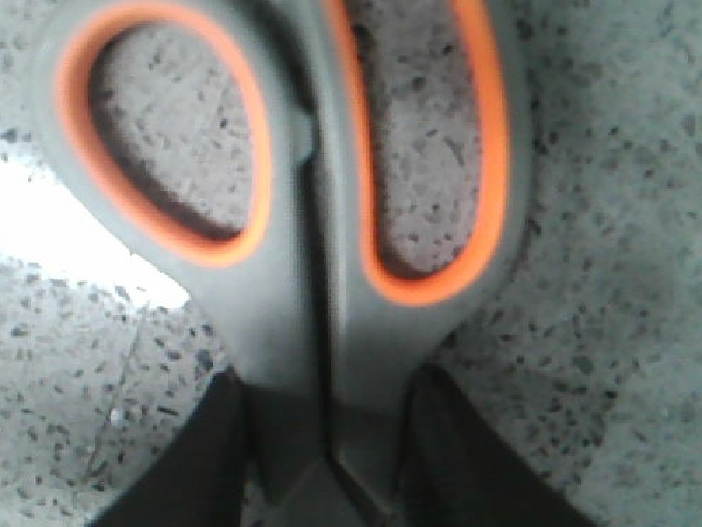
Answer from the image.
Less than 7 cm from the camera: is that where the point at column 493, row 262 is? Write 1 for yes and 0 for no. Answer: 0
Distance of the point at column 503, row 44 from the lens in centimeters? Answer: 9.7 cm.
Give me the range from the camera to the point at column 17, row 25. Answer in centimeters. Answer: 10.0 cm.
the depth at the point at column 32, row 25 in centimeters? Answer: 10.0 cm.
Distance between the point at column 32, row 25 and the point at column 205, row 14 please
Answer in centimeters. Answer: 2.8 cm.
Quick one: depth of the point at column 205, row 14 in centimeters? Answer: 9.3 cm.
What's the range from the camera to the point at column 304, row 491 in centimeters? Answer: 11.0 cm.
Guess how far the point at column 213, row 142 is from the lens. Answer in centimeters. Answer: 10.5 cm.
